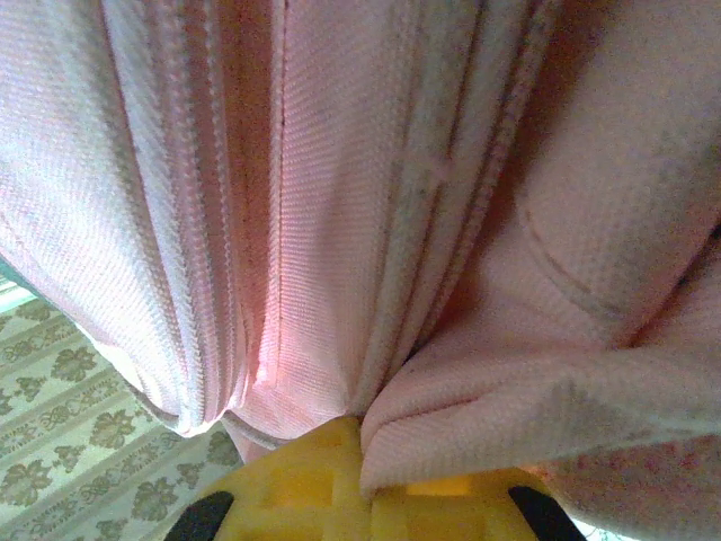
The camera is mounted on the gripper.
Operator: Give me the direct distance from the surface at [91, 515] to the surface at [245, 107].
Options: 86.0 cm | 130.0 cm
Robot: 86.0 cm
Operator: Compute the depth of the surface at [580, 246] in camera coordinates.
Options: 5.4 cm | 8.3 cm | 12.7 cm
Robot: 5.4 cm
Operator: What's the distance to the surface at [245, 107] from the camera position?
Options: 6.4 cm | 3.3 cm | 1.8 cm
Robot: 6.4 cm
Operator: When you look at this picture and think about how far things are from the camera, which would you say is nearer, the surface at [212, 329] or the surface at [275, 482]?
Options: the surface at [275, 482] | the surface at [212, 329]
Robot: the surface at [275, 482]
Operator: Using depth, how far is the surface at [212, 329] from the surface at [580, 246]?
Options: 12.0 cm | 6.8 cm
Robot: 6.8 cm
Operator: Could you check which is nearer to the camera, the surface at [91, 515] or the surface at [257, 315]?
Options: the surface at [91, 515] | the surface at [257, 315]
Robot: the surface at [257, 315]
